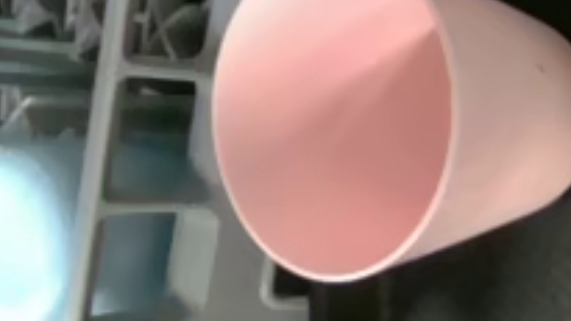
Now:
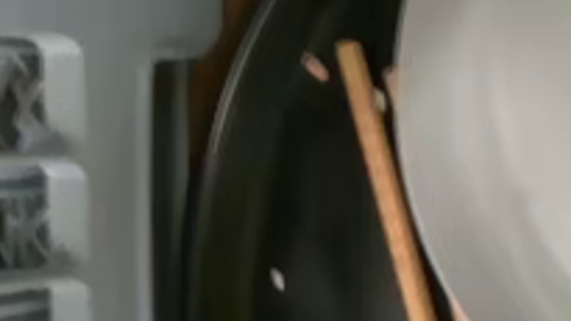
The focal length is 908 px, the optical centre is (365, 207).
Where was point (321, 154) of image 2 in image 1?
out of view
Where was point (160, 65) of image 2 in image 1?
out of view
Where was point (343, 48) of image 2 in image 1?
out of view
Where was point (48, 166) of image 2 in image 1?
out of view
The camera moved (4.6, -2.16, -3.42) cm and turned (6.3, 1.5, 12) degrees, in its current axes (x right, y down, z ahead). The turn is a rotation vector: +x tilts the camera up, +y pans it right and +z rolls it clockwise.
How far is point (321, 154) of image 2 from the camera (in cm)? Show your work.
In image 1: out of view, so can't triangulate
Depth ≈ 30.6 cm
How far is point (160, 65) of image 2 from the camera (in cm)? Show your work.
In image 1: out of view, so can't triangulate
Depth ≈ 31.5 cm
